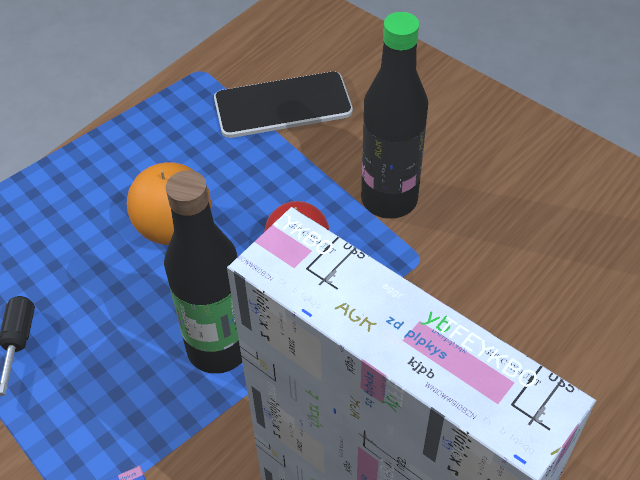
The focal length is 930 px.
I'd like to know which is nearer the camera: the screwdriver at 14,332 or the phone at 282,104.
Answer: screwdriver
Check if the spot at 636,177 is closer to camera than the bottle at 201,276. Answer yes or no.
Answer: no
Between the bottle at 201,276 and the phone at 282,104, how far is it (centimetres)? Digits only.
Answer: 36.7
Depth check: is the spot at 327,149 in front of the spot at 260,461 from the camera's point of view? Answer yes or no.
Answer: no
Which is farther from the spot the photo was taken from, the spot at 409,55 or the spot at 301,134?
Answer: spot at 301,134
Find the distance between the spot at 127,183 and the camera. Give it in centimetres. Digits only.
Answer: 99.5
